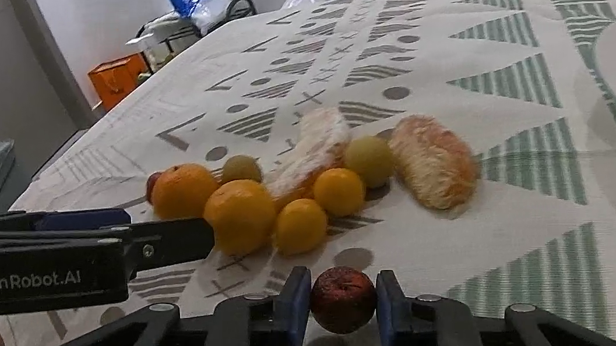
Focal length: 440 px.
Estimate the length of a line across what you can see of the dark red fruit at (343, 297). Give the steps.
Physical size ≈ 2.1 cm
Edge pixels: (343, 266), (343, 334)
Apparent size = 334 − 266 = 68 px
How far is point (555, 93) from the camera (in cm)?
25.1
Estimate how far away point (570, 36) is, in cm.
30.2
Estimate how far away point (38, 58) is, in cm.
213.2
